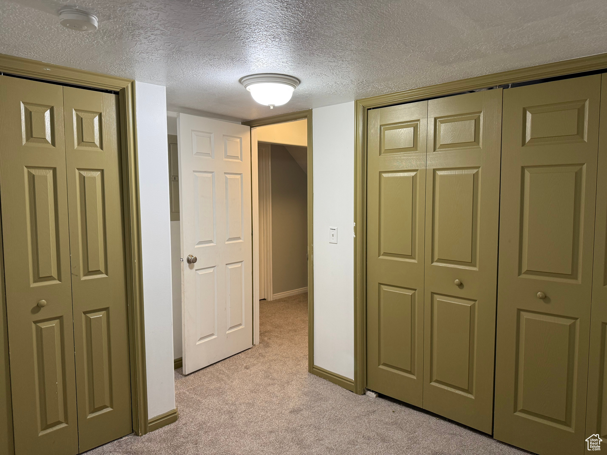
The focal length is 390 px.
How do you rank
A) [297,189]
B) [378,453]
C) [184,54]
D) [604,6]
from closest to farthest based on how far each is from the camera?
[604,6], [184,54], [378,453], [297,189]

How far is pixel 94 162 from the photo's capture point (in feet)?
7.04

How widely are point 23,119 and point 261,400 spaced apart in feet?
7.30

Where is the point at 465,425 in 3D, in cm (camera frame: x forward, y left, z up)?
(238, -100, -122)

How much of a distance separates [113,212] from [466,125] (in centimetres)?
211

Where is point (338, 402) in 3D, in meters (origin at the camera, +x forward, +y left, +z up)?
(2.70, -0.24, -1.22)

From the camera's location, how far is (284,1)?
1.30m

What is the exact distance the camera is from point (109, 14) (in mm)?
1391

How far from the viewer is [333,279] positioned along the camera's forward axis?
2.95 metres

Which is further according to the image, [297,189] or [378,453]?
[297,189]

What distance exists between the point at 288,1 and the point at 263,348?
9.94 ft

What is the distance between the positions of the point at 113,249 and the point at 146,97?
35.7 inches

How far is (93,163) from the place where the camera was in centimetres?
214

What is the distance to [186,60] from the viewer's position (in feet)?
6.13

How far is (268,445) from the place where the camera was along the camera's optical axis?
2.24m

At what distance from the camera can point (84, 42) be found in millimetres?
1644

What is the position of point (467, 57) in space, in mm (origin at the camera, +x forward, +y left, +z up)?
(1847, -783, 815)

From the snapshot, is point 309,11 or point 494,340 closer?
point 309,11

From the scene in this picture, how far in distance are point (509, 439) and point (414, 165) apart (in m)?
1.69

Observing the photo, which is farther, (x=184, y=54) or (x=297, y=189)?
(x=297, y=189)

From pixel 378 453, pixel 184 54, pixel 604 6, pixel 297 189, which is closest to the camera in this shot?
pixel 604 6

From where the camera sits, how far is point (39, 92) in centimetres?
195

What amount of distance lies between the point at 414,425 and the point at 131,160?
7.70 ft
